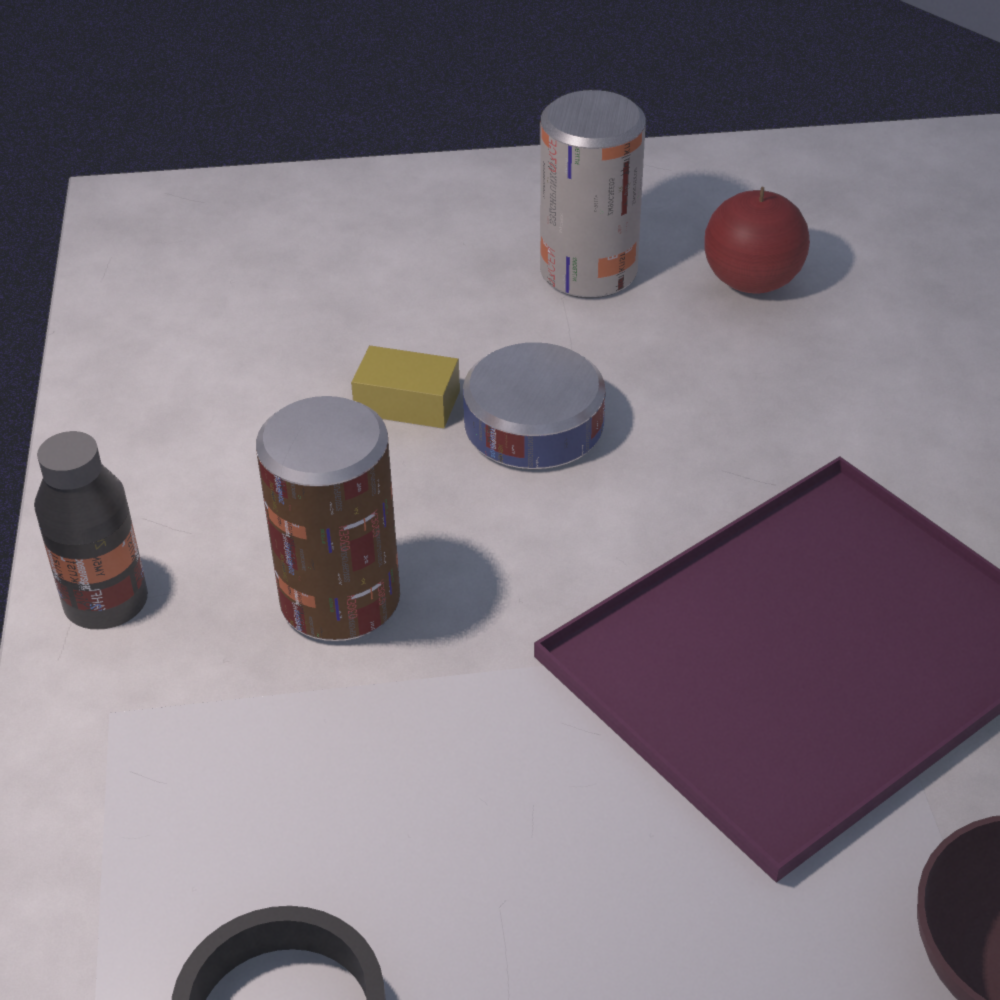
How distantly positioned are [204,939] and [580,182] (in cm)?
53.2

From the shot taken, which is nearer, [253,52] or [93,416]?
[93,416]

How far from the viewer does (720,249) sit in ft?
3.546

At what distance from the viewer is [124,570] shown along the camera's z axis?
884mm

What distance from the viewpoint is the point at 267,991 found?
743mm

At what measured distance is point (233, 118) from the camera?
3.039 meters

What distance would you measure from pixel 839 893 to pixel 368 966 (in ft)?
0.728

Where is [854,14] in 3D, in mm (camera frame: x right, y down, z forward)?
(700, -959, 3294)

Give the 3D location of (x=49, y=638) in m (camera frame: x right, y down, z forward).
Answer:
(-0.242, 0.075, 0.897)

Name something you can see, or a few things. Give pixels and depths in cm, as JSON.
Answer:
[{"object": "can", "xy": [330, 516], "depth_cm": 82.5}, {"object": "block", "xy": [407, 385], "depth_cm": 100.6}]

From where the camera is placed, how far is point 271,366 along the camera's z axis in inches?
41.85

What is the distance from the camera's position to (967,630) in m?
0.889

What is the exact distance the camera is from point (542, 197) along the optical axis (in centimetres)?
108.0

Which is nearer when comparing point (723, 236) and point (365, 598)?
point (365, 598)

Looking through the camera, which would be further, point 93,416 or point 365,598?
point 93,416

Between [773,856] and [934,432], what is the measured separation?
0.333 m

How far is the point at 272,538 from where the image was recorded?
859 millimetres

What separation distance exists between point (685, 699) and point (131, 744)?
283 millimetres
